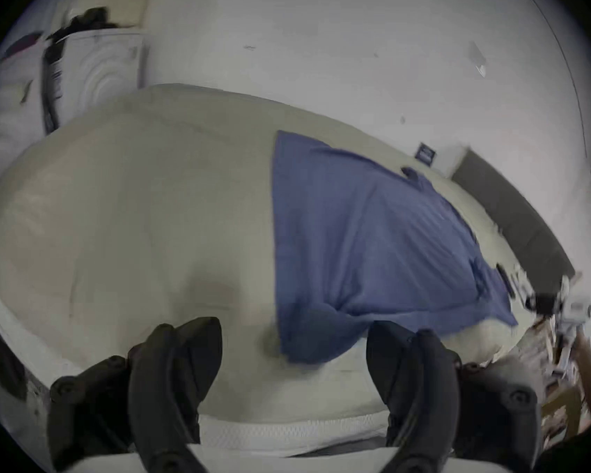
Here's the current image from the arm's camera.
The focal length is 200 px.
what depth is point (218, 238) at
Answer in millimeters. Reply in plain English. In this image, the depth of point (218, 238) is roughly 184 millimetres.
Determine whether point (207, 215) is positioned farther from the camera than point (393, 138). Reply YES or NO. NO
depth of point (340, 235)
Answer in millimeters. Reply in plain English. The range from the camera to point (340, 235) is 248 millimetres.
